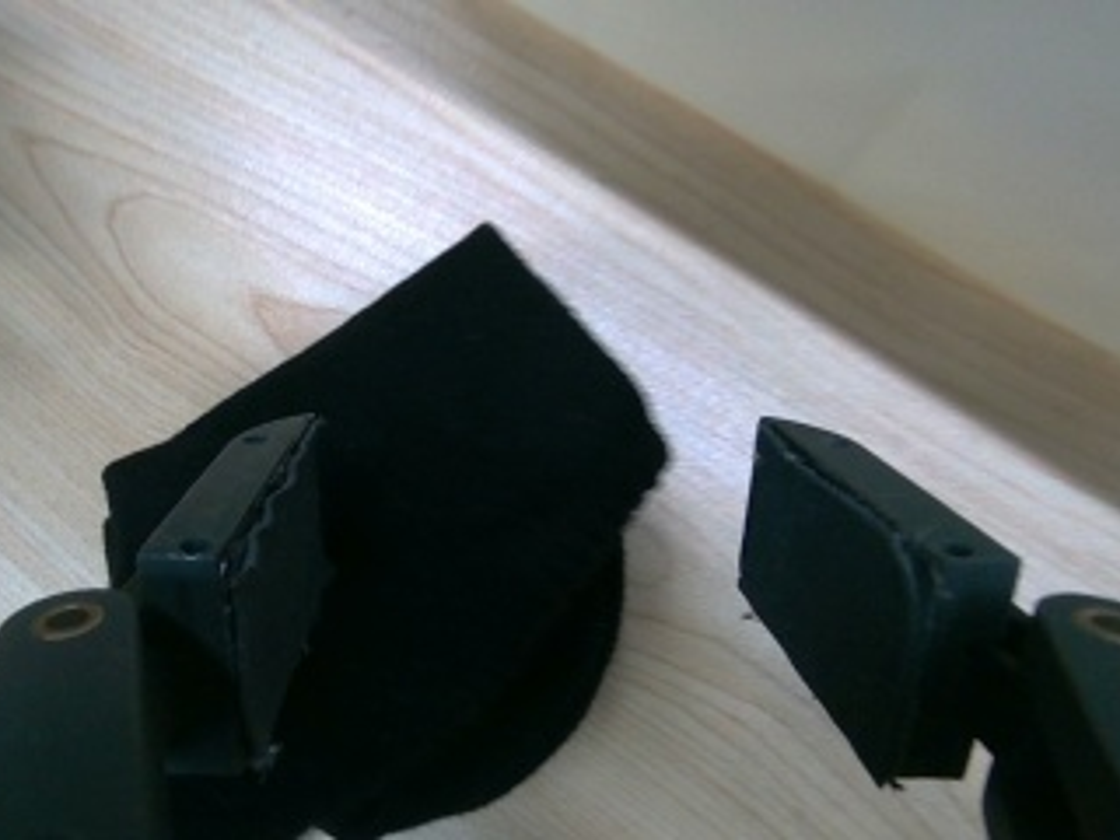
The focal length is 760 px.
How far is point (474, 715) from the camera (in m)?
0.123
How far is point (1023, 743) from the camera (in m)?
0.064
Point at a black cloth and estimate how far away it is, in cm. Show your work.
Location: (491, 449)
Endpoints: (259, 378), (517, 782)
Size in the image = √((517 − 259)² + (782 − 378)²) = 479 px
True size ≈ 8.7 cm
Depth = focal length × true size / size in the image = 760 × 8.7 / 479 = 13.8 cm
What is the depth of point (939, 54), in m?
0.097
